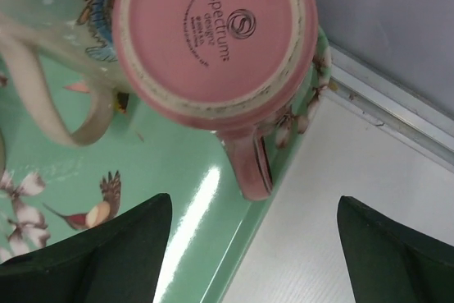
Q: Can you tell me whether the handle at pixel (20, 57) or the pink mug at pixel (215, 42) is farther from the gripper's fingertips?
A: the handle
Q: In the wrist camera image, does the handle at pixel (20, 57) need to be moved right or left to be at the green tray at pixel (179, 161)?
A: right
Q: Do the gripper's fingertips sit more than 0.19 m away from the cream mug at pixel (55, 7), measured in a straight line?
A: no
Q: The green tray at pixel (179, 161) is fixed in place. Closer to the camera or farther from it: which way does the handle at pixel (20, 57) have to go to reach it?
A: farther
